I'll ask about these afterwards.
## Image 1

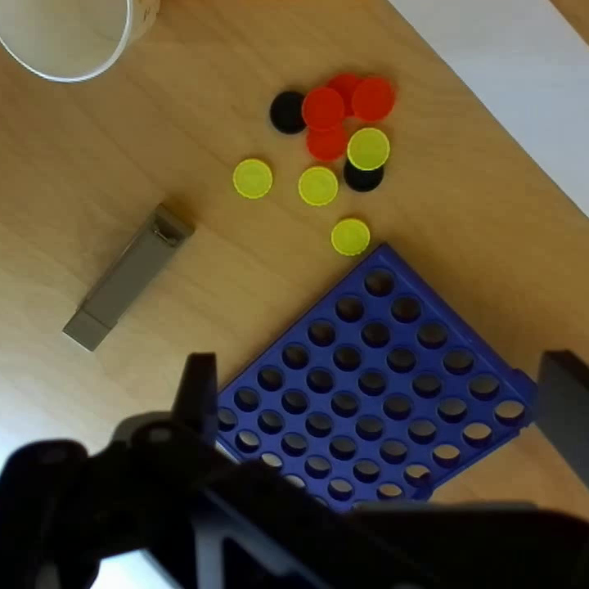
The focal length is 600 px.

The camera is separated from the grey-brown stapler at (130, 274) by 50.6 cm.
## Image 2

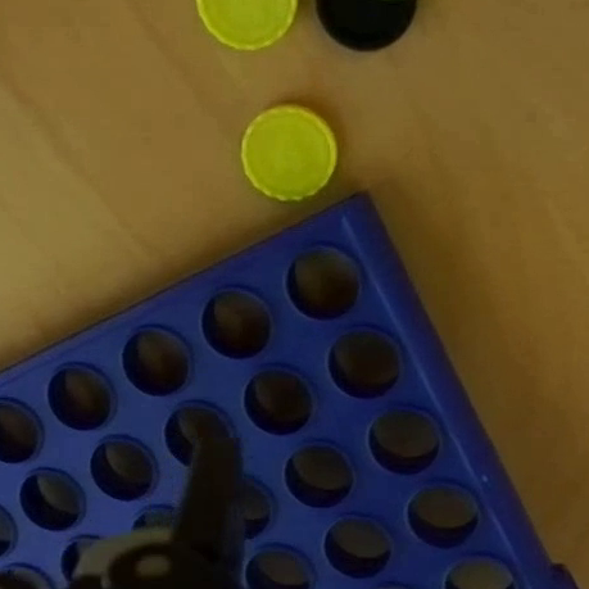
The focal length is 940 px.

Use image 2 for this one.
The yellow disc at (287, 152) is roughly 3.3 cm across.
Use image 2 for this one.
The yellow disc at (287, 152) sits 31.3 cm from the camera.
